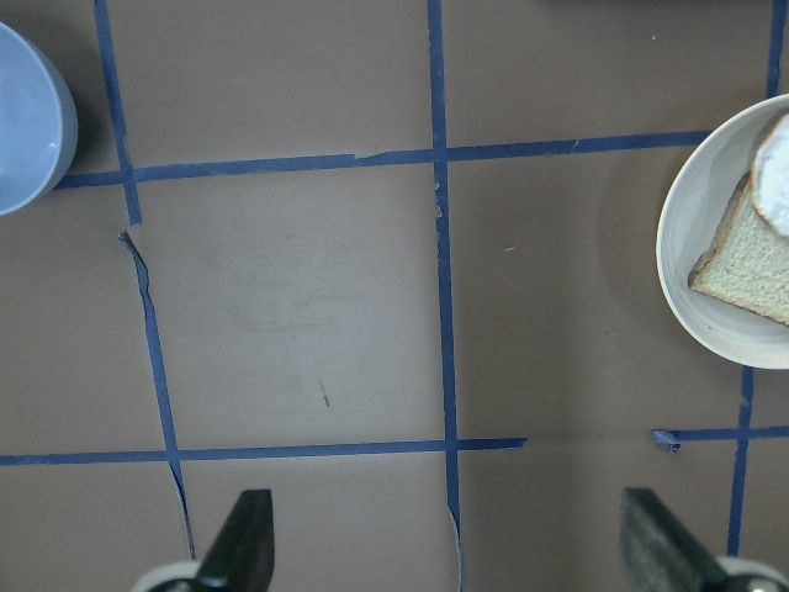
Query: Splitting the image down the middle, would the right piece hold less or more of the bread at column 744, row 268 than the left piece?
A) less
B) more
Result: B)
Query: Suppose the picture is rotated 360 degrees. Which side of the gripper would the bread at column 744, row 268 then be on, left or right?
A) left
B) right
Result: B)
